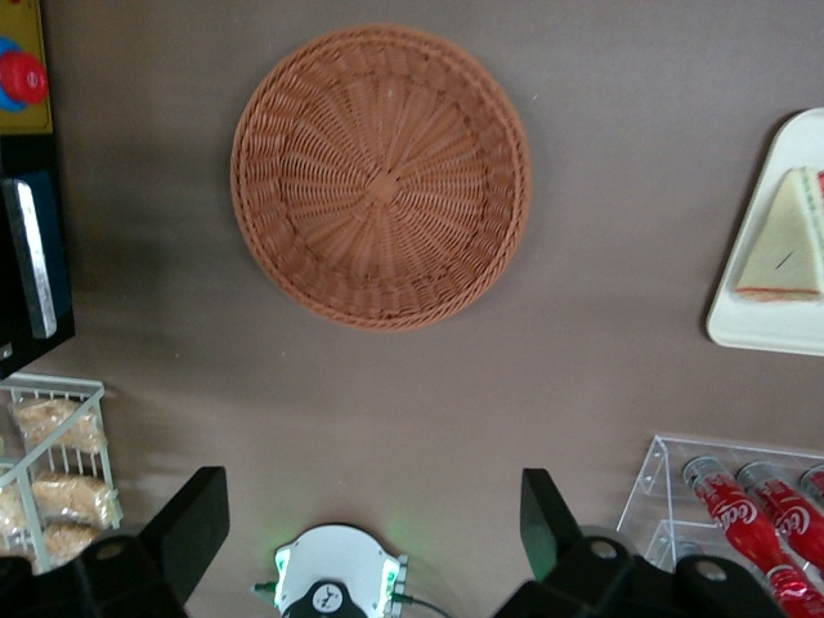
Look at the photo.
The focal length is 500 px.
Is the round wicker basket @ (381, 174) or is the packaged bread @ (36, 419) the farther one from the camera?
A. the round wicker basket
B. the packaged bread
B. the packaged bread
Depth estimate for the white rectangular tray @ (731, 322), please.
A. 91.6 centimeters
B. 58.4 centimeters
B. 58.4 centimeters
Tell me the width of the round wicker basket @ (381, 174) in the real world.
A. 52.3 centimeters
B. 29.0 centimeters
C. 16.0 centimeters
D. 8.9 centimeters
B. 29.0 centimeters
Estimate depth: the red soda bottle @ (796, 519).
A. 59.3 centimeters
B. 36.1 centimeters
A. 59.3 centimeters
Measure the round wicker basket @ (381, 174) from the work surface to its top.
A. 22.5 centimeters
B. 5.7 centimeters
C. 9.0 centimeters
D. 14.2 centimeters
B. 5.7 centimeters
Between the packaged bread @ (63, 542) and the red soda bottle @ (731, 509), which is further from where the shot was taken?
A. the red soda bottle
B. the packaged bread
B. the packaged bread
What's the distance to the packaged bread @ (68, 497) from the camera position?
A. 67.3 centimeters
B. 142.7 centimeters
A. 67.3 centimeters
